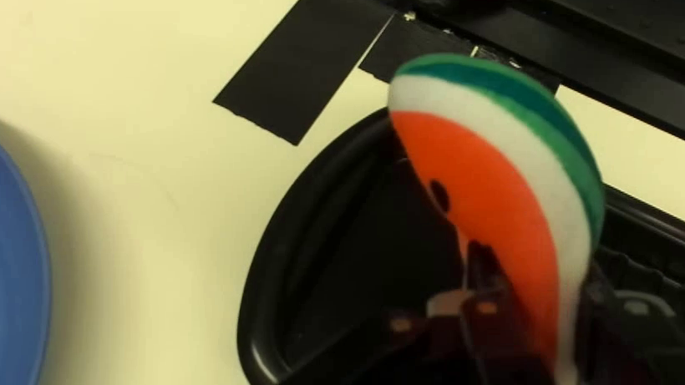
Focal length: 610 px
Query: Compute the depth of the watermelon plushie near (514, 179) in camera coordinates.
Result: 13.8 centimetres
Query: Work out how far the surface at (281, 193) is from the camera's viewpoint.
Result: 29.7 centimetres
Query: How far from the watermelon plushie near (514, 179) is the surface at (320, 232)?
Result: 14.6 centimetres
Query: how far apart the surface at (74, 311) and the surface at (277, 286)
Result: 8.9 centimetres
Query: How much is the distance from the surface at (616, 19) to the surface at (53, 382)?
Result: 37.8 centimetres
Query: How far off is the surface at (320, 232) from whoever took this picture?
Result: 27.4 centimetres
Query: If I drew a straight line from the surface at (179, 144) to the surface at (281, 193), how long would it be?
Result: 5.6 centimetres
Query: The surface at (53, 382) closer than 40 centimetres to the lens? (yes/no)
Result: yes
